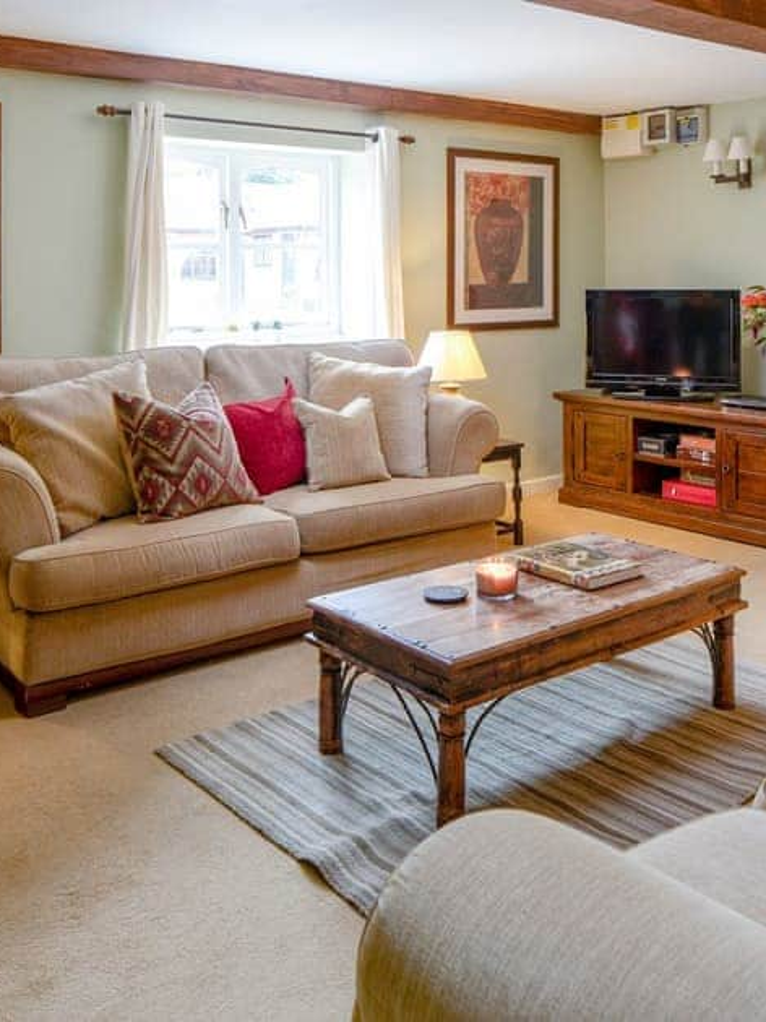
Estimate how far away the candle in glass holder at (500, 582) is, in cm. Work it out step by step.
Endpoints: (474, 579), (519, 579)
Real span: about 11.8 cm
Apparent span = 519 - 474 = 45 px
Focal length: about 1080 px
Distance = focal length * real span / apparent span = 1080 * 11.8 / 45 = 283.2 cm
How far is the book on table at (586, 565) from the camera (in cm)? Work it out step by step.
Endpoints: (521, 551), (634, 579)
Real span: about 32.8 cm
Apparent span = sqrt((634 - 521)^2 + (579 - 551)^2) = 116 px
Distance = focal length * real span / apparent span = 1080 * 32.8 / 116 = 305.4 cm
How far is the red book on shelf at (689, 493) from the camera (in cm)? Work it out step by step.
Endpoints: (661, 487), (717, 499)
Real span: about 29.0 cm
Apparent span = sqrt((717 - 661)^2 + (499 - 487)^2) = 57 px
Distance = focal length * real span / apparent span = 1080 * 29.0 / 57 = 549.5 cm
